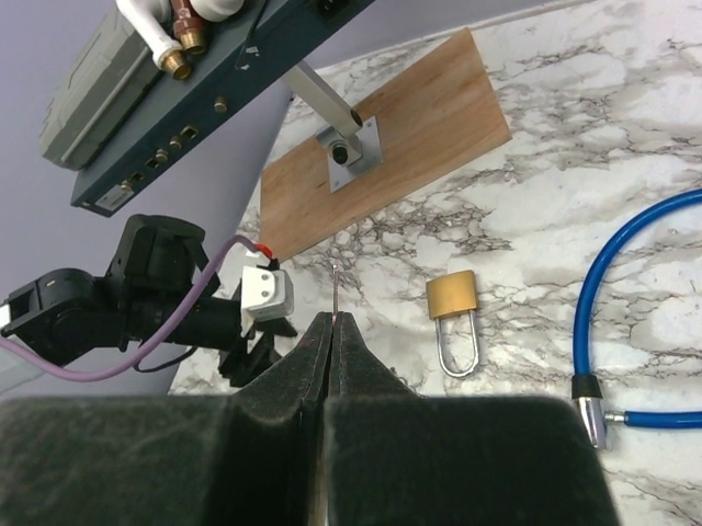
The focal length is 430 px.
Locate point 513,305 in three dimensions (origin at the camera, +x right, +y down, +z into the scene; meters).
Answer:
(0.165, 0.041, 0.442)

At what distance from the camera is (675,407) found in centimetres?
33.2

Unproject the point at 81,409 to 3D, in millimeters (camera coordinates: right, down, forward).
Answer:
(-22, 11, 34)

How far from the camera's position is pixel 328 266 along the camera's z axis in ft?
2.094

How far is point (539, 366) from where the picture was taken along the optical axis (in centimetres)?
40.6

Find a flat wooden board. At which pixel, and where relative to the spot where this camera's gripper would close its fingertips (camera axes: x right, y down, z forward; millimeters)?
(406, 144), offset (80, -191, 460)

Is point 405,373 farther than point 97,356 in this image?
No

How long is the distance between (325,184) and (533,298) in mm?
384

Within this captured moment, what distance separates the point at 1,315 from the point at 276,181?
500 mm

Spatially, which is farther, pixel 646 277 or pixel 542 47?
pixel 542 47

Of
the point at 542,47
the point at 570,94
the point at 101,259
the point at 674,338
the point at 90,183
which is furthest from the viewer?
the point at 101,259

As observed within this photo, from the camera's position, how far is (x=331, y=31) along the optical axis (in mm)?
328

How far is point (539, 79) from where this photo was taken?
522 mm

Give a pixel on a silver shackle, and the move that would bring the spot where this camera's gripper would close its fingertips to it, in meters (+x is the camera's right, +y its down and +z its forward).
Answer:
(452,294), offset (0.114, 0.012, 0.325)

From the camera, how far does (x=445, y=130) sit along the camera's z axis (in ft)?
1.878

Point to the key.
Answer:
(335,287)

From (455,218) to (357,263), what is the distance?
0.503 ft

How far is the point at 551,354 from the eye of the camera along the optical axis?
40.2 centimetres

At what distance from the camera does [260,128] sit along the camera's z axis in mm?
906

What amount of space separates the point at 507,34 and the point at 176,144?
1.517 ft
